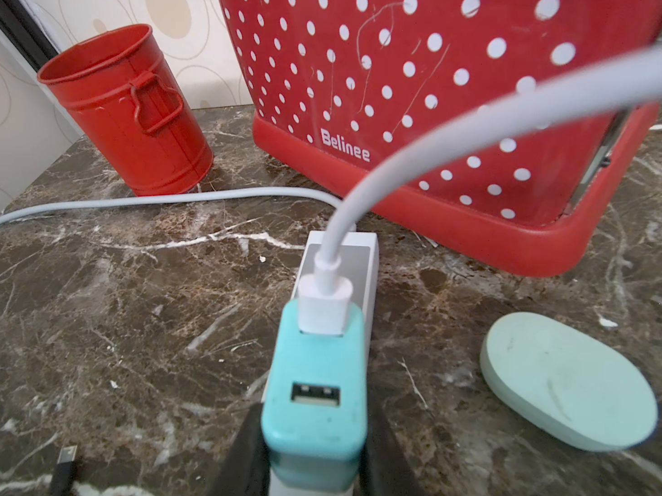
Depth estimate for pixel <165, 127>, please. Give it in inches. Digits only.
10
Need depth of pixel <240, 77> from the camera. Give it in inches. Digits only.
16
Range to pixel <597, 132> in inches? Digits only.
5
